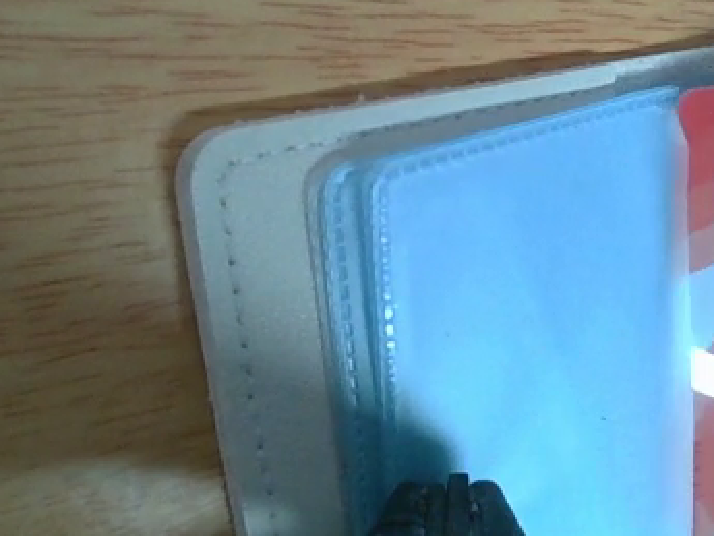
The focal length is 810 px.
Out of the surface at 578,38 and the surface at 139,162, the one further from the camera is the surface at 578,38.
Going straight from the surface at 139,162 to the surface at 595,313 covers 2.3 inches.
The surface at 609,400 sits 4.2 inches from the camera.
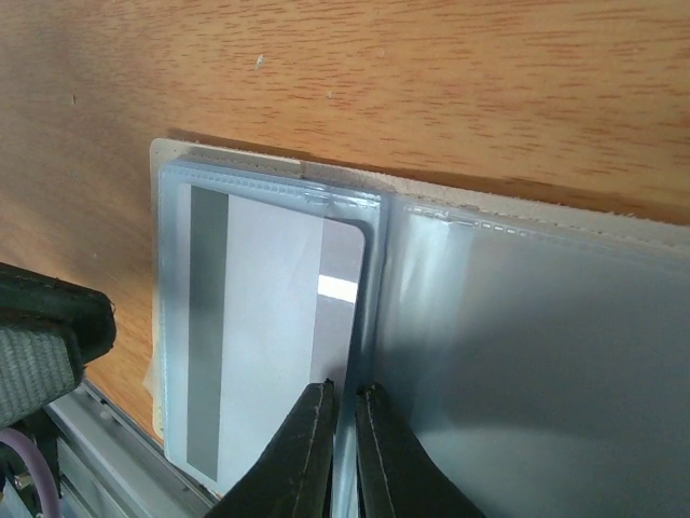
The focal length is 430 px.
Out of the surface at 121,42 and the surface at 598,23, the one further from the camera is the surface at 121,42.
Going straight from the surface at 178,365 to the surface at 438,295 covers 3.4 inches.
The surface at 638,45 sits 2.4 inches from the camera.
